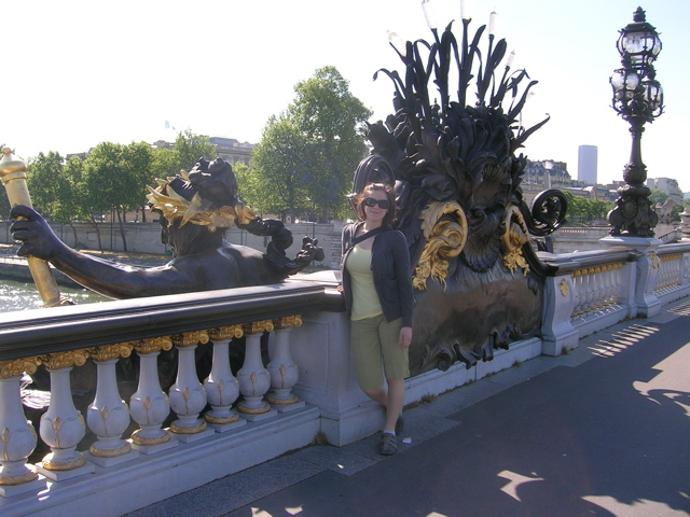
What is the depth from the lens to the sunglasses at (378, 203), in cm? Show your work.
Edge pixels: (363, 201), (389, 205)
Physical size parallel to the image plane ≈ 16.6 cm
Apparent size = sqrt((389 - 363)^2 + (205 - 201)^2) = 26 px
Focal length ≈ 700 px
Depth = focal length * physical size / apparent size = 700 * 16.6 / 26 = 446.9 cm
